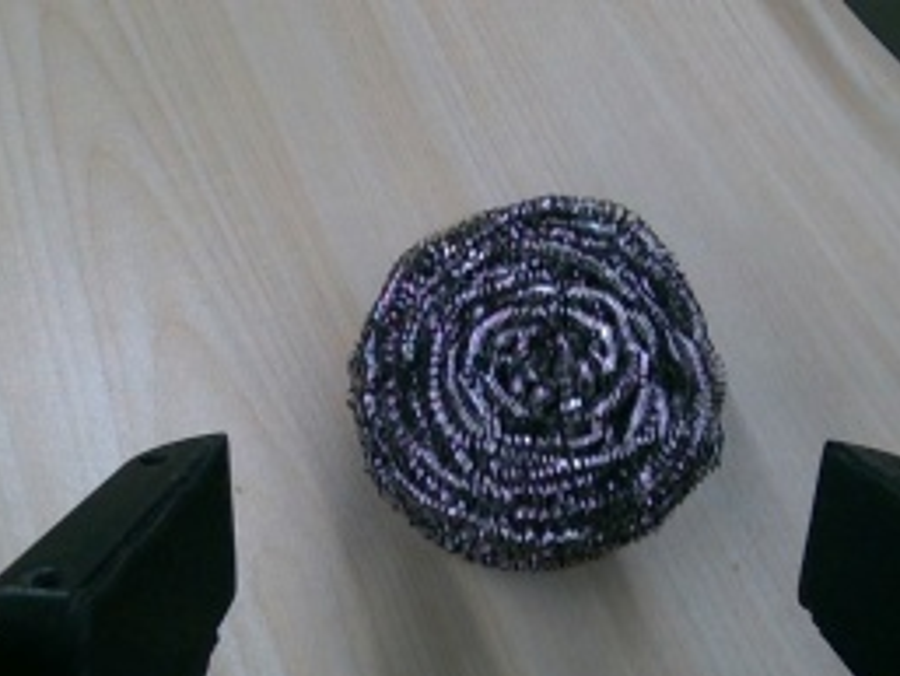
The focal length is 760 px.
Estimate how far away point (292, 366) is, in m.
0.153
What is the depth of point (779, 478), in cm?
14.6
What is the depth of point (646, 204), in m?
0.160
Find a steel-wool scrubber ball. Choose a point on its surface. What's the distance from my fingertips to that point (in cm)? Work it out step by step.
Where the fingertips would meet: at (503, 464), depth: about 11.2 cm
Steel-wool scrubber ball: at (541, 387), depth: about 11.0 cm
Forward = object depth - fingertip depth = 11.0 - 11.2 = -0.2 cm
Right of the fingertips: about 0.5 cm
Down from the fingertips: about -1.1 cm
Distance = sqrt(forward^2 + right^2 + down^2) = sqrt((-0.2)^2 + 0.5^2 + (-1.1)^2) = 1.2 cm
